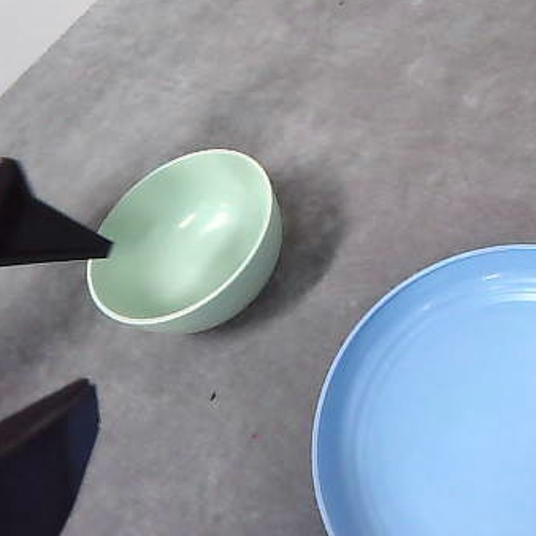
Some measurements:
How much do the fingers need to go left or right to get in line with the plate located at (476, 478) in mm? Reply in plain English.

Looks like 57 mm right.

Give me the side offset to the bowl located at (194, 232), measured from the fingertips. Answer in mm. Reply in plain English.

Roughly 123 mm left for the bowl located at (194, 232).

Which direction along the image's vertical axis must the gripper shift to point at the plate located at (476, 478)? Reply in plain English.

Shift down, then it points at the plate located at (476, 478).

